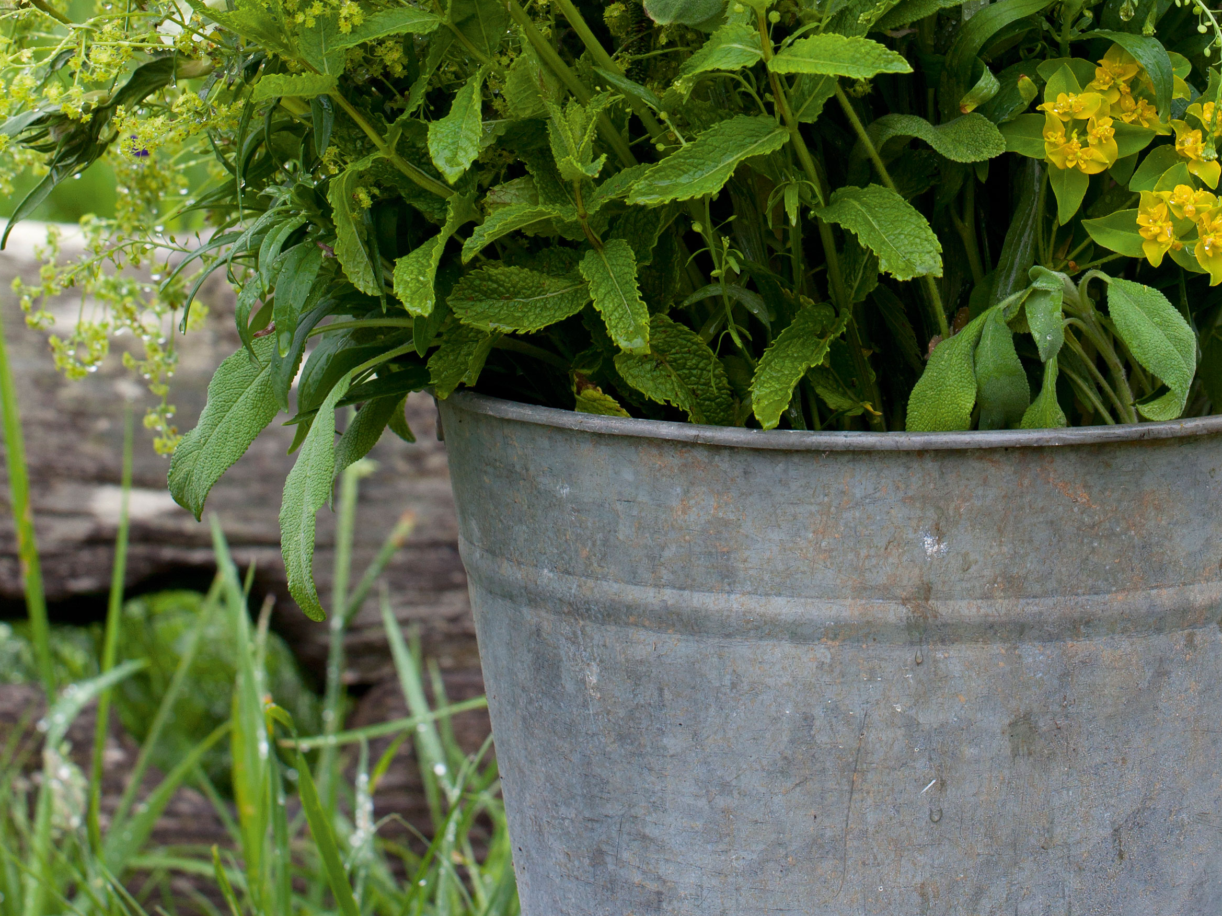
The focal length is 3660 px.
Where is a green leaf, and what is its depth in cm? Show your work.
Location: (306, 508)
Edges: (306, 616), (321, 403)
Apparent span = sqrt((321 - 306)^2 + (616 - 403)^2) = 214 px
Actual span: about 6.9 cm
Depth = focal length * actual span / apparent span = 3660 * 6.9 / 214 = 118.0 cm
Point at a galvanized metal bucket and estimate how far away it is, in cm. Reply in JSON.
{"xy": [911, 800], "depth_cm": 117.6}
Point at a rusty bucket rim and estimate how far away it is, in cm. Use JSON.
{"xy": [931, 445], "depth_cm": 114.7}
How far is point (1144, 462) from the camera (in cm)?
117.2
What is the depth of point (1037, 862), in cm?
118.3
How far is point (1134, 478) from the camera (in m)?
1.17
